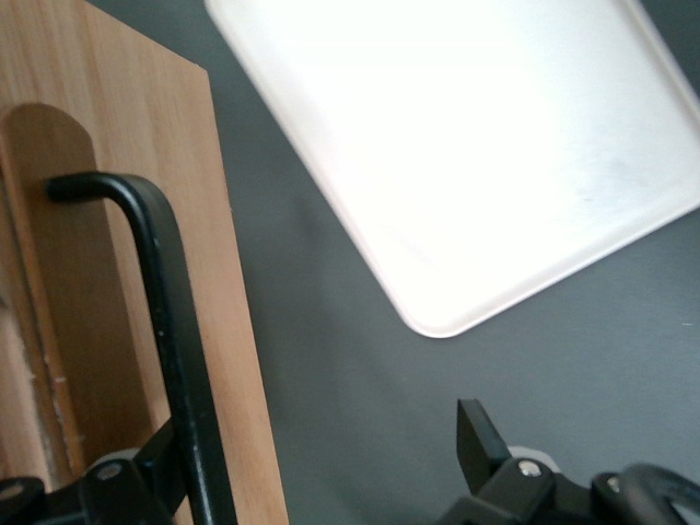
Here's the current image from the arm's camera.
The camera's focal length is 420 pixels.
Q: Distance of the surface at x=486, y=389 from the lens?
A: From where the picture was taken, the surface at x=486, y=389 is about 15.0 inches away.
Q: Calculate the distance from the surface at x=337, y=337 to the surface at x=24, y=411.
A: Straight-line distance, the surface at x=337, y=337 to the surface at x=24, y=411: 12.1 inches.
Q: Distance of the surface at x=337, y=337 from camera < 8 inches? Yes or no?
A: No
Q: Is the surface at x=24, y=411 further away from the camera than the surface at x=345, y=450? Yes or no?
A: No
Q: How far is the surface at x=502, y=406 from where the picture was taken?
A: From where the picture was taken, the surface at x=502, y=406 is about 14.9 inches away.
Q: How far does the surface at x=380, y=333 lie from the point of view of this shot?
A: From the lens, the surface at x=380, y=333 is about 15.6 inches away.
